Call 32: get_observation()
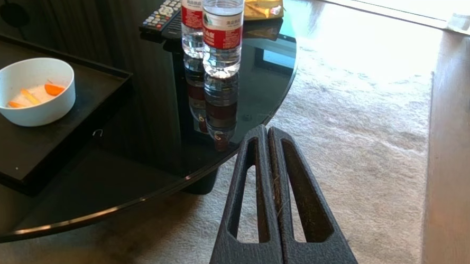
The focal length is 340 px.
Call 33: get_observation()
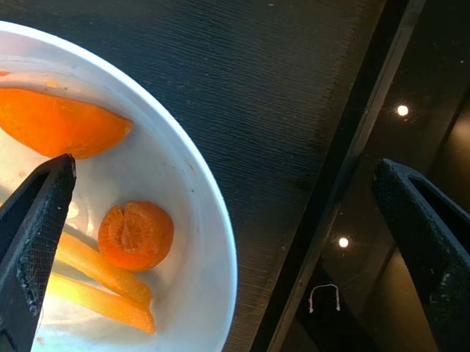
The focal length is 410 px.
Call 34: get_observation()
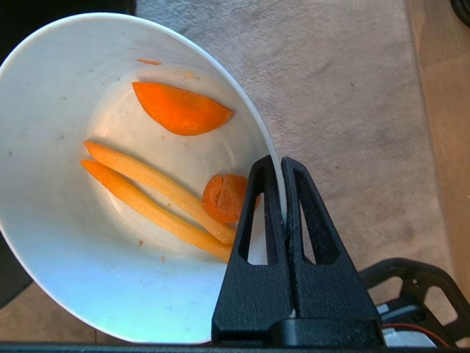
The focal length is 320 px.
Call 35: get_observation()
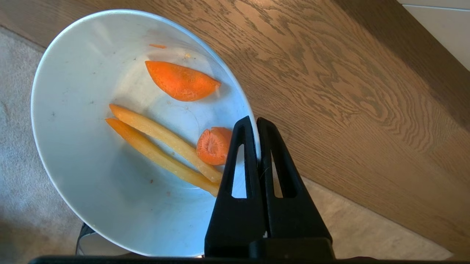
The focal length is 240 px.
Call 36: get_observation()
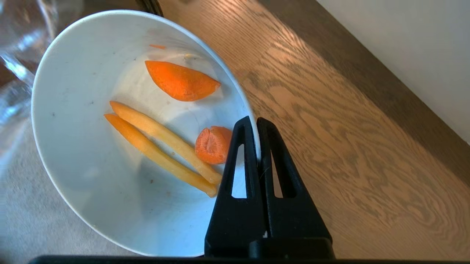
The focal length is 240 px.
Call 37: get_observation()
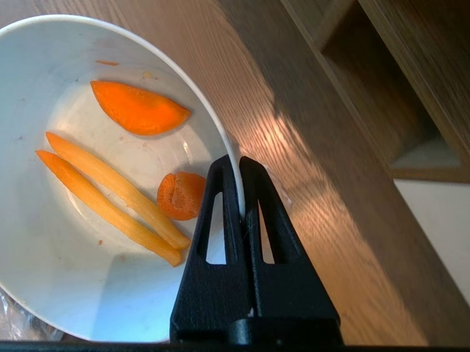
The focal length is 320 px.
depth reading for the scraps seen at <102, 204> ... 14.6 centimeters.
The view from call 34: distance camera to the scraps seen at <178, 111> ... 14.1 centimeters.
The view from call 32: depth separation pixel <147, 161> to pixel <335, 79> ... 90.1 centimeters.
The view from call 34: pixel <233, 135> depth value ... 14.6 centimeters.
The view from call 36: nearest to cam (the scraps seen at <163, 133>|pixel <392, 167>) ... The scraps seen at <163, 133>.
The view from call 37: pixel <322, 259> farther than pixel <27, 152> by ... 39.8 centimeters.
